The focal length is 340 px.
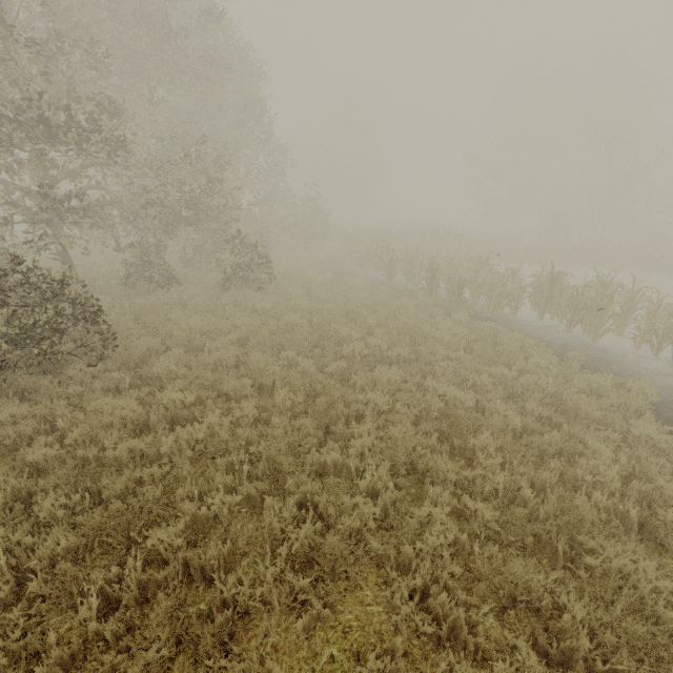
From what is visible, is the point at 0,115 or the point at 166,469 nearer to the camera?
the point at 166,469

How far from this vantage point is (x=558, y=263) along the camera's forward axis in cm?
2323

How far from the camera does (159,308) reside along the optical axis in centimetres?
1062

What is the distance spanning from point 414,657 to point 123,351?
7.16 metres

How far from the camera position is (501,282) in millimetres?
11773

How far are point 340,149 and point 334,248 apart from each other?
25214 millimetres

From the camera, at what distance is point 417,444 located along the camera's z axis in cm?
530

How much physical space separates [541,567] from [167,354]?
759cm

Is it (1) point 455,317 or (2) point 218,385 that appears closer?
(2) point 218,385

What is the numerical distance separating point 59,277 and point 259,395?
181 inches

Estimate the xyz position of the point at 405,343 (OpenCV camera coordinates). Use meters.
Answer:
(1.78, 0.18, 8.71)

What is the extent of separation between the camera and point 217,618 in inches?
116

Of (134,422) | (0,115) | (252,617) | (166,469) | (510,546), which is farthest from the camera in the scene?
(0,115)

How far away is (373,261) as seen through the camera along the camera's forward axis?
19.1 metres

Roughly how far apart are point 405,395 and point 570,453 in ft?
9.25

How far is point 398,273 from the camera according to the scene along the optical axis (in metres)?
19.4

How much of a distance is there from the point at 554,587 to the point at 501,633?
2.38 ft

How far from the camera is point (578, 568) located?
364cm

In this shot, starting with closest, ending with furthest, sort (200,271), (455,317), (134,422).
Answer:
(134,422)
(455,317)
(200,271)

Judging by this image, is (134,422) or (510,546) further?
(134,422)

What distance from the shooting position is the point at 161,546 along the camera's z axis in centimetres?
342

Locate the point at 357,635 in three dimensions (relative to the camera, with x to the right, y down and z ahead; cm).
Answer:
(19, 280, 315)
